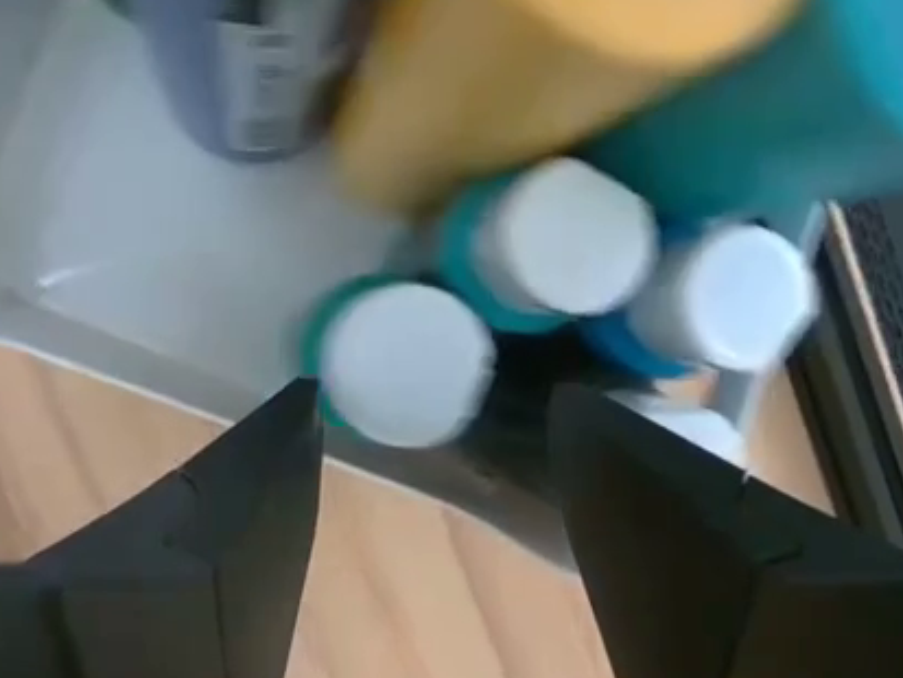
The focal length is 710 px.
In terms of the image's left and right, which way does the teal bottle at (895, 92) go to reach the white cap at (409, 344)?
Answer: left
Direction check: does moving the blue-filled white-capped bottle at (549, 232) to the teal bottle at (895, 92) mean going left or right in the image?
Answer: right
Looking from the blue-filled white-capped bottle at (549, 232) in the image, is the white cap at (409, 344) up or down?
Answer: down
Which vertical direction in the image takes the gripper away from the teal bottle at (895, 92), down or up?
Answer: down
